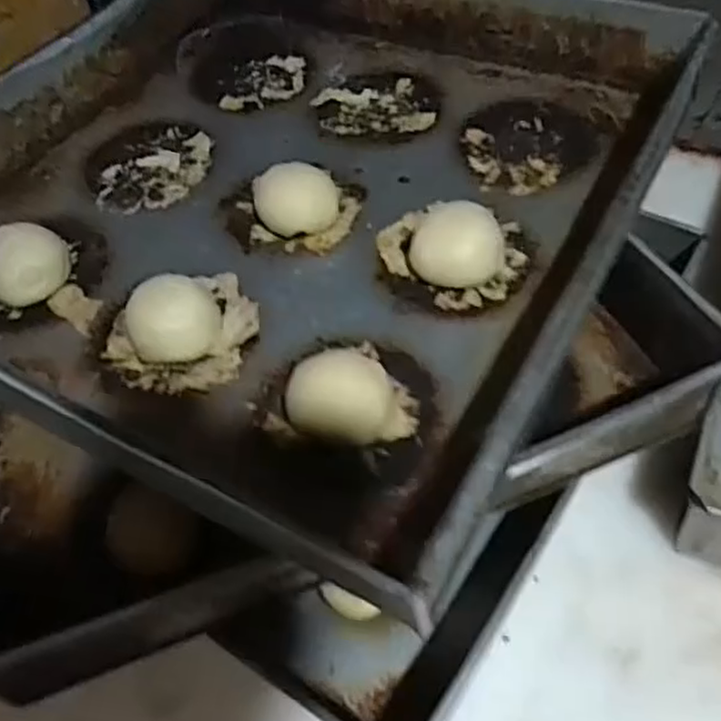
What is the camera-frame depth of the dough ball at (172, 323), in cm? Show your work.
Edge pixels: (123, 318), (222, 318)
Actual size across the view ≈ 5.3 cm
Apparent size = 222 - 123 = 99 px
Focal length ≈ 720 px
Distance = focal length × actual size / apparent size = 720 × 5.3 / 99 = 38.5 cm
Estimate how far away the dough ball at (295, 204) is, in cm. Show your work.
Edge pixels: (252, 199), (339, 199)
Actual size across the view ≈ 5.4 cm
Apparent size = 339 - 252 = 87 px
Distance = focal length × actual size / apparent size = 720 × 5.4 / 87 = 44.7 cm
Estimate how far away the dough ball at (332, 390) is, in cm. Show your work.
Edge pixels: (284, 395), (393, 395)
Actual size across the view ≈ 5.2 cm
Apparent size = 393 - 284 = 109 px
Distance = focal length × actual size / apparent size = 720 × 5.2 / 109 = 34.3 cm
